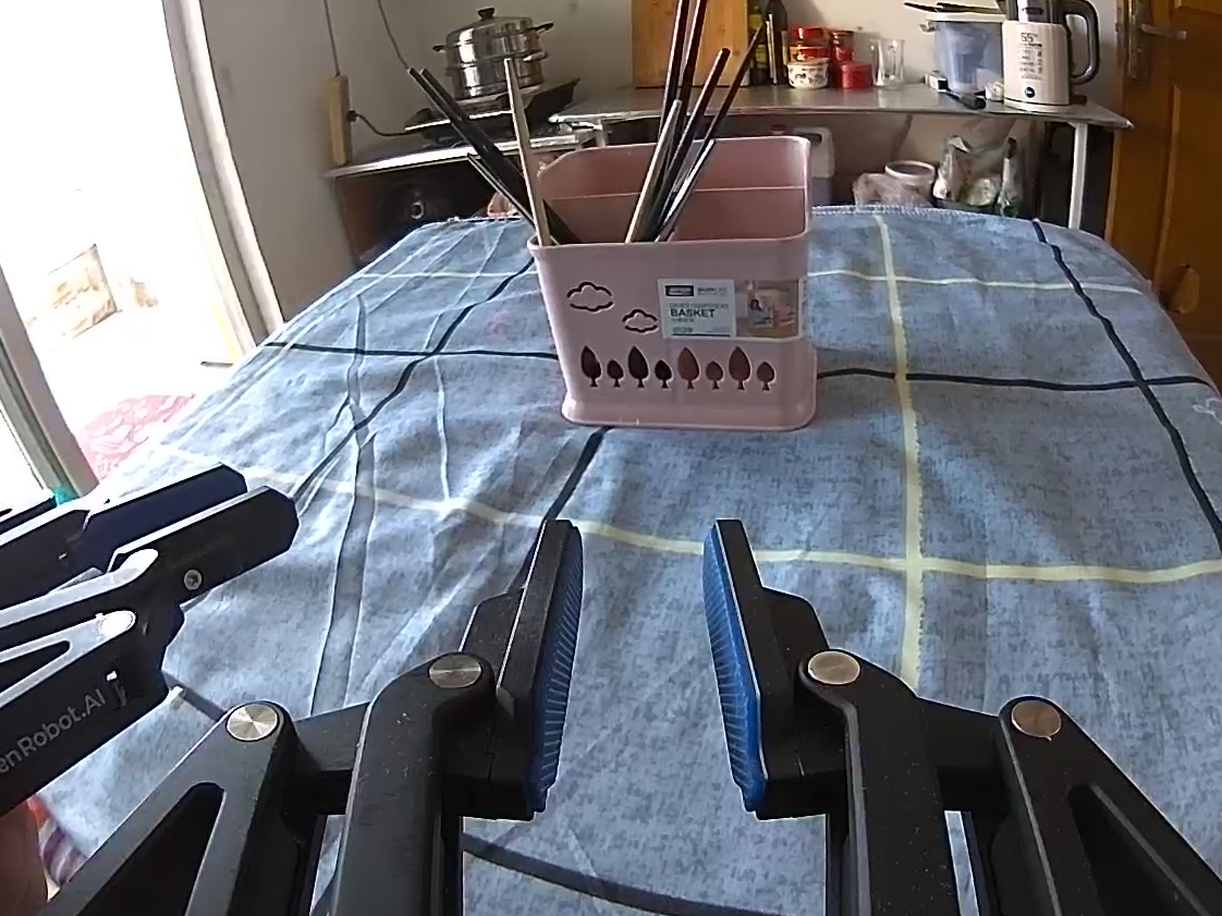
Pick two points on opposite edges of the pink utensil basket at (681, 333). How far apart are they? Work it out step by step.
Real size ≈ 13.9 cm
Opposite edges: (542, 289), (805, 282)
Apparent size = √((805 - 542)² + (289 - 282)²) = 263 px
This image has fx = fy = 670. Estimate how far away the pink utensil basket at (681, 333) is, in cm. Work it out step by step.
Distance from the camera = focal length · real size / apparent size = 670 · 13.9 / 263 = 35.4 cm
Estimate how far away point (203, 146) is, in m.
1.259
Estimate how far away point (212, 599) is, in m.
0.284
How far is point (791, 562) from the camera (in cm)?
27.4
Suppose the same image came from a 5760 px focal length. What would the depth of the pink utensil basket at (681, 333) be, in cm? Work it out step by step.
Distance from the camera = focal length · real size / apparent size = 5760 · 13.9 / 263 = 304.4 cm
